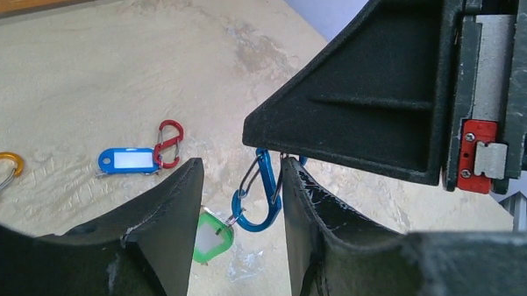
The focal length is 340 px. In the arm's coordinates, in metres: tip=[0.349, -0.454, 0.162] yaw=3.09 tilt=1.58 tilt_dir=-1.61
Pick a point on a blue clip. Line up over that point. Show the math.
Blue clip: pixel (263, 158)
Where the gripper would land: (166, 266)
Error right in the image ≈ 0.009 m
Error up in the image ≈ 0.004 m
Image right, in the arm's axes = (cos(yaw), sin(yaw)) = (cos(3.09), sin(3.09)) = (-0.999, 0.052)
Image up, in the arm's axes = (-sin(yaw), cos(yaw)) = (-0.052, -0.999)
Move = error right × image right + error up × image up = 0.009 × (-0.999, 0.052) + 0.004 × (-0.052, -0.999) = (-0.009, -0.004) m
Target = tip + move = (0.349, -0.454) + (-0.009, -0.004) = (0.340, -0.458) m
Distance to move = √((-0.009)² + (-0.004)²) = 0.010 m
Lined up already (within 0.02 m)? 0.010 < 0.02, so yes
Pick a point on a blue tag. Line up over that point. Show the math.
Blue tag: pixel (115, 161)
Where the gripper would land: (166, 266)
Error right in the image ≈ -0.056 m
Error up in the image ≈ 0.069 m
Image right, in the arm's axes = (cos(yaw), sin(yaw)) = (cos(3.09), sin(3.09)) = (-0.999, 0.052)
Image up, in the arm's axes = (-sin(yaw), cos(yaw)) = (-0.052, -0.999)
Move = error right × image right + error up × image up = -0.056 × (-0.999, 0.052) + 0.069 × (-0.052, -0.999) = (0.052, -0.072) m
Target = tip + move = (0.349, -0.454) + (0.052, -0.072) = (0.401, -0.526) m
Distance to move = √(0.052² + (-0.072)²) = 0.089 m
Lined up already (within 0.02 m)? 0.089 ≥ 0.02, so no
